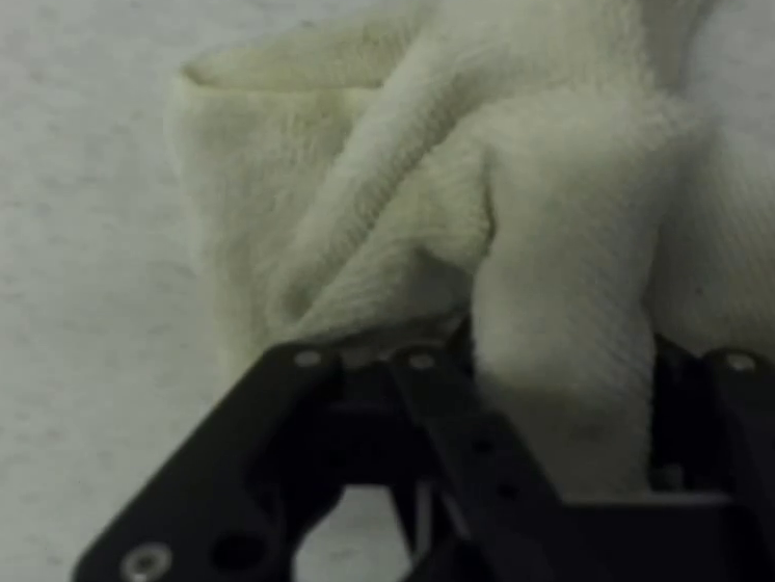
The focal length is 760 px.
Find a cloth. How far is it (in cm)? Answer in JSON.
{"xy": [450, 154], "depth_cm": 13.6}
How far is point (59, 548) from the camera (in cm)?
17.8
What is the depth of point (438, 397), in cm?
11.4
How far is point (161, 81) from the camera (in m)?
0.15
